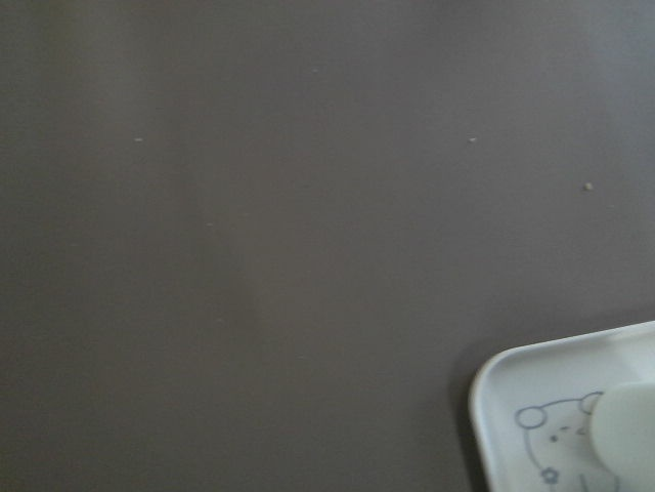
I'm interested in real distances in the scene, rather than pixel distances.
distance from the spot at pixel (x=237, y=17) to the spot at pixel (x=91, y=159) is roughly 0.126 meters
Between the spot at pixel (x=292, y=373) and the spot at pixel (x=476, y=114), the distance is 0.199 meters.
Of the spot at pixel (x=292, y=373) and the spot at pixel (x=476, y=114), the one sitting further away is the spot at pixel (x=476, y=114).
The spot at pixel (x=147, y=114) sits 0.283 meters from the camera.
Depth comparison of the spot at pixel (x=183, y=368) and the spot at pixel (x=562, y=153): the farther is the spot at pixel (x=562, y=153).
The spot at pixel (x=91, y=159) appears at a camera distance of 0.275 meters.
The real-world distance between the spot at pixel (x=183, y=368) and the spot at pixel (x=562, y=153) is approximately 0.269 meters.
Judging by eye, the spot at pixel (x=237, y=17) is 0.300 meters from the camera.
